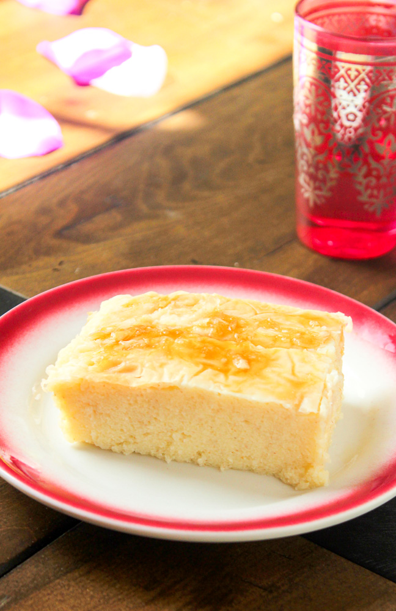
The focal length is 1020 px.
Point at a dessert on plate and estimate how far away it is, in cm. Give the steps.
Location: (207, 384)
Edges: (48, 369), (341, 396)
Size in the image = √((341 - 48)² + (396 - 369)²) = 294 px
Actual size ≈ 8.9 cm
Depth = focal length × actual size / size in the image = 1020 × 8.9 / 294 = 30.9 cm
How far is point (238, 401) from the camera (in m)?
0.297
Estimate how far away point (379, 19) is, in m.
0.392
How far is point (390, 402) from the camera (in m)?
0.324
